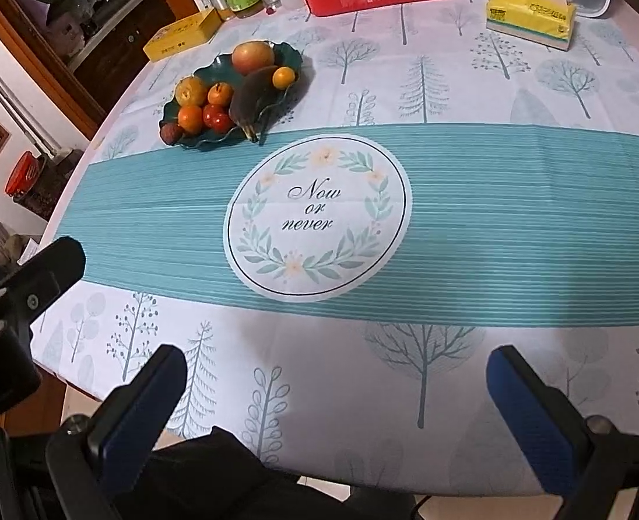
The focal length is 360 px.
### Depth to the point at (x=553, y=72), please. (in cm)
35.8 cm

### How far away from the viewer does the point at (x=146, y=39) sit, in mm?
1463 mm

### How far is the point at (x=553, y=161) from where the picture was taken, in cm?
30.8 cm

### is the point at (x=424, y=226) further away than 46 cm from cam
nope

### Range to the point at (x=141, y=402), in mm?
82 mm

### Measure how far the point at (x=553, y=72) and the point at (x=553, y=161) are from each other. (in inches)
6.8 in

